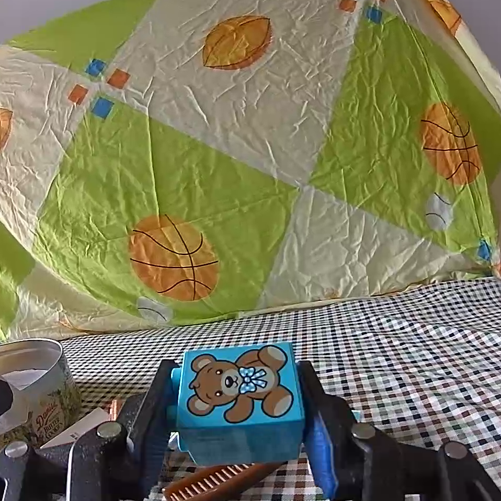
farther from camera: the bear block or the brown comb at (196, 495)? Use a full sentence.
Of the bear block and the brown comb at (196, 495), the one farther from the camera is the brown comb.
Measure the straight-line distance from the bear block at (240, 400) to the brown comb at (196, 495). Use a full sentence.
The vector from the bear block at (240, 400) to the brown comb at (196, 495) has a length of 0.126 m.
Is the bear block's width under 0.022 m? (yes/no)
no
